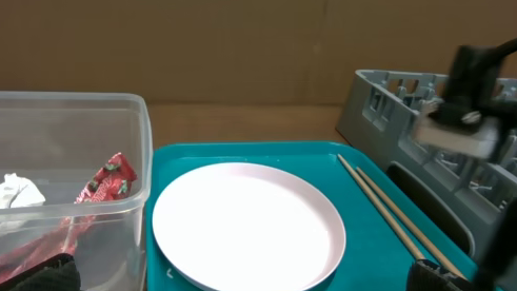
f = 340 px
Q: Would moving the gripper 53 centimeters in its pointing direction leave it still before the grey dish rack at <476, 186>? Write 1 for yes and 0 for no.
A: 0
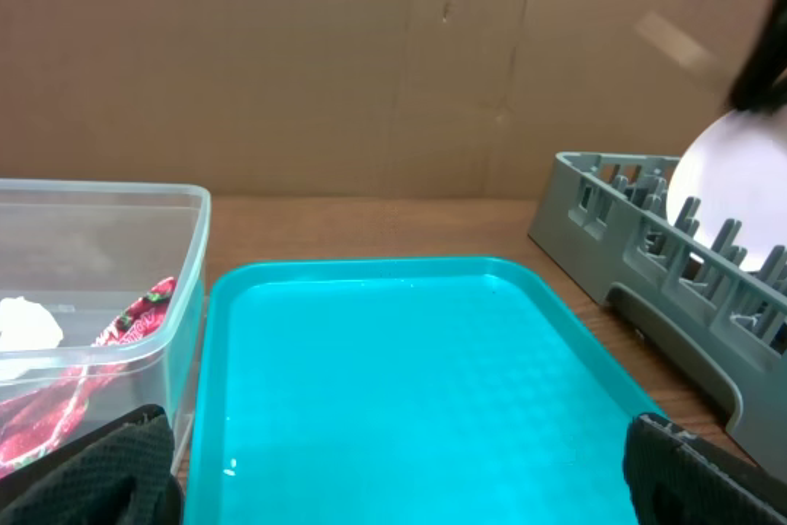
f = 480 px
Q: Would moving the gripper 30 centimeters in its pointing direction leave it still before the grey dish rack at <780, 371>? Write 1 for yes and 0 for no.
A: 0
